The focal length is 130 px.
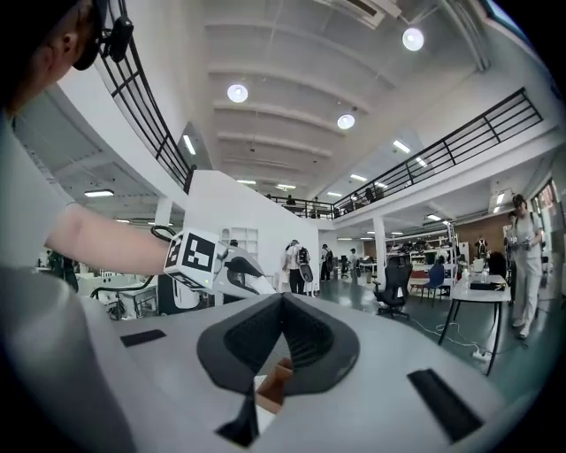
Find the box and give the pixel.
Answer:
(276, 382)

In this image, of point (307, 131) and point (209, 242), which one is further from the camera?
point (307, 131)

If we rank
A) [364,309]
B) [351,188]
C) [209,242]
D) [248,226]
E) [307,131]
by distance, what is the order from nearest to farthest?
1. [209,242]
2. [364,309]
3. [248,226]
4. [307,131]
5. [351,188]

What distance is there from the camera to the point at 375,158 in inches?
203.29

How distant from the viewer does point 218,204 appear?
3.349m

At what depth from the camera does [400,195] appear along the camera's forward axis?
2.817 meters

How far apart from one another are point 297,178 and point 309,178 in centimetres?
76.9

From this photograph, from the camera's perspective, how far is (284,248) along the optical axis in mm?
3639

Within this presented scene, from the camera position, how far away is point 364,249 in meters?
8.300

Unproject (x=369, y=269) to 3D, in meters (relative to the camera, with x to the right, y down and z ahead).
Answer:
(5.126, 2.506, 7.187)

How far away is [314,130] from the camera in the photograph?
15.985 feet

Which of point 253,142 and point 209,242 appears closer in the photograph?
point 209,242

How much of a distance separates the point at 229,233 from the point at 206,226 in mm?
653

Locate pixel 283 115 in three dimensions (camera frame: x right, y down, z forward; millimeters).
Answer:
(-61, -4152, 4059)

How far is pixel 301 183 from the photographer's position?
8.480 meters

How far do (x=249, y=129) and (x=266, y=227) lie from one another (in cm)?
434.9

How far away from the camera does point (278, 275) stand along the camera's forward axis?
3.284 metres

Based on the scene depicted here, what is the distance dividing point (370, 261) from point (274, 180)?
7687mm
